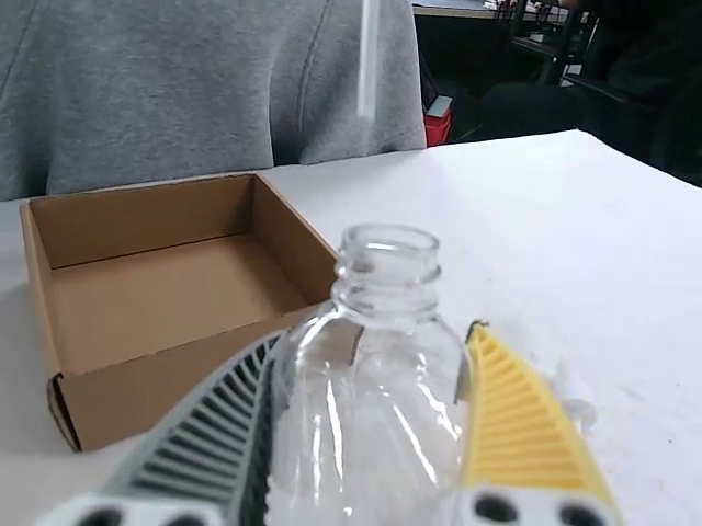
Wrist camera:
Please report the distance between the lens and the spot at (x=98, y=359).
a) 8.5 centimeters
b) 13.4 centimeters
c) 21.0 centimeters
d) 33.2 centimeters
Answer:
d
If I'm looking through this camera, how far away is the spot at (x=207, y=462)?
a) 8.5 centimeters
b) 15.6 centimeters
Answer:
a
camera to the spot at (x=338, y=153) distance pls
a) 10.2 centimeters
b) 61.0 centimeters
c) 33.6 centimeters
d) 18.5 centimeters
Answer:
b
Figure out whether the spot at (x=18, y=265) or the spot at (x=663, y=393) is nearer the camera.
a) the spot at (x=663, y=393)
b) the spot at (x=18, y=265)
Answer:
a
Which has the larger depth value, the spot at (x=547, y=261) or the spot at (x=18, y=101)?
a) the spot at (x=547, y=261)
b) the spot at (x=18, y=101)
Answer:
a
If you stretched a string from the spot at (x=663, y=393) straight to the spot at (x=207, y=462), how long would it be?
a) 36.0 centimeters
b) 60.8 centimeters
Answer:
a
